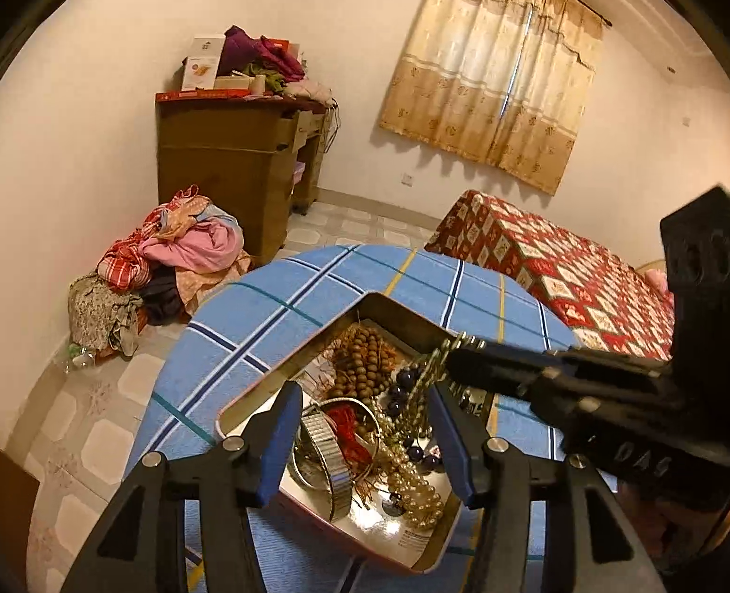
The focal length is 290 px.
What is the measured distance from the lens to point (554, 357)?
0.373ft

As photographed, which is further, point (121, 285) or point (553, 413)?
point (121, 285)

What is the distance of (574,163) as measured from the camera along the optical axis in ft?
5.705

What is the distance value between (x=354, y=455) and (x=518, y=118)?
7.539 ft

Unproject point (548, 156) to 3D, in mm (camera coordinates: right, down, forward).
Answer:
(1412, -1107, 1738)

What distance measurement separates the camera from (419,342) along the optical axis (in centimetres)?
28.3

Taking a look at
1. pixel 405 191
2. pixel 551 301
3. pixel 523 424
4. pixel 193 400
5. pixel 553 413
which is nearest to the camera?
pixel 553 413

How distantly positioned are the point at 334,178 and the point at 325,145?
28.6 cm

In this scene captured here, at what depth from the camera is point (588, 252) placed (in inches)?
43.85

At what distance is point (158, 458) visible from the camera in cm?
5.9

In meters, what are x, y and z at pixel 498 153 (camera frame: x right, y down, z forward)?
(0.976, -1.072, 1.800)

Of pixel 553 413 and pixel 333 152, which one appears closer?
pixel 553 413

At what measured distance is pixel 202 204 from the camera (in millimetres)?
977

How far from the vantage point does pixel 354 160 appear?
2.024 m

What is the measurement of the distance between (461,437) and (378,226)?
6.883 feet

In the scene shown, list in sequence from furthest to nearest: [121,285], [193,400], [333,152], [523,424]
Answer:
1. [333,152]
2. [121,285]
3. [523,424]
4. [193,400]

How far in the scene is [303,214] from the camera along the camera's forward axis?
1.952 meters

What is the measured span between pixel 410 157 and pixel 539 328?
76.41 inches

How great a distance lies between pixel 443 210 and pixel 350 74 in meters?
1.291

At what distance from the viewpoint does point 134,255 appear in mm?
780

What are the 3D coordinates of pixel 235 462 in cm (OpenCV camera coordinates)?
(-3.6, 4.5, 6.5)

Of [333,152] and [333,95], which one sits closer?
[333,95]

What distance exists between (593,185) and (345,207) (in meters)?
2.176
